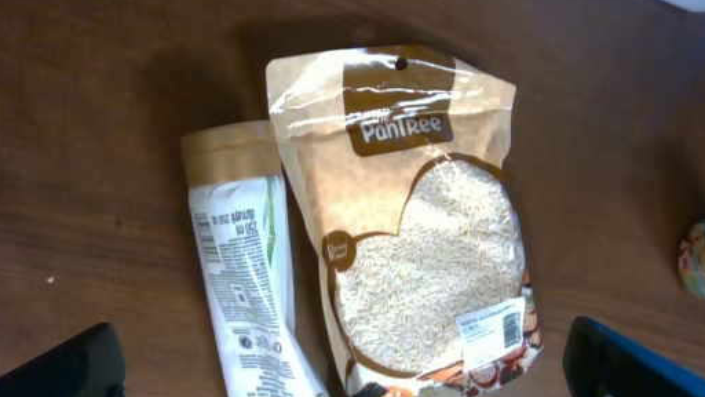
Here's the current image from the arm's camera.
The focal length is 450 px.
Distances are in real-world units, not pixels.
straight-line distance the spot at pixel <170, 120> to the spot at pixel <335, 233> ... 11 cm
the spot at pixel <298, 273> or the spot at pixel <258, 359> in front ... The spot at pixel <258, 359>
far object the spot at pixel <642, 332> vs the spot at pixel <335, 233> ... The spot at pixel <642, 332>
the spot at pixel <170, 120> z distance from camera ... 24 cm
